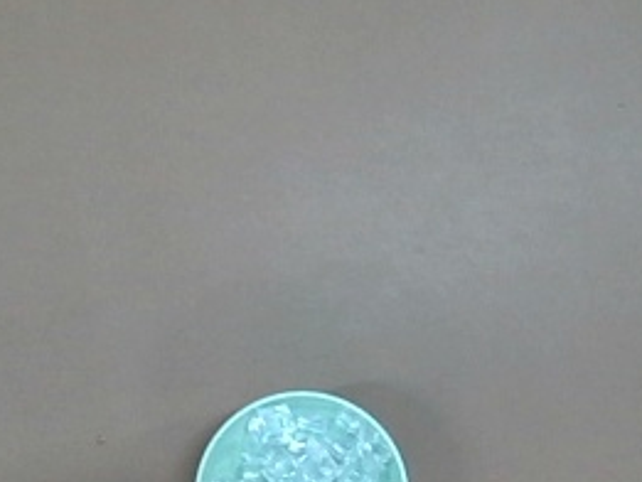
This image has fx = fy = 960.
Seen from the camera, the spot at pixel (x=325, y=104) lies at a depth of 65 cm.
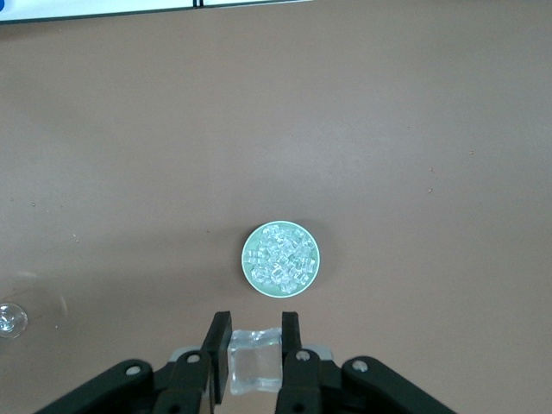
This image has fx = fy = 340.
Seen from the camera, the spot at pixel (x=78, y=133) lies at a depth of 60 cm.
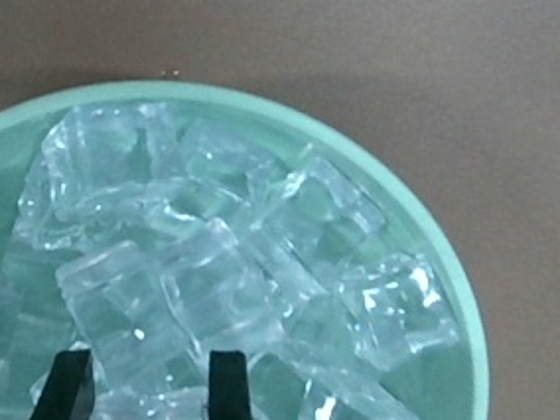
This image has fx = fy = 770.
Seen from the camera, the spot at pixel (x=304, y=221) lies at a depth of 17 cm.
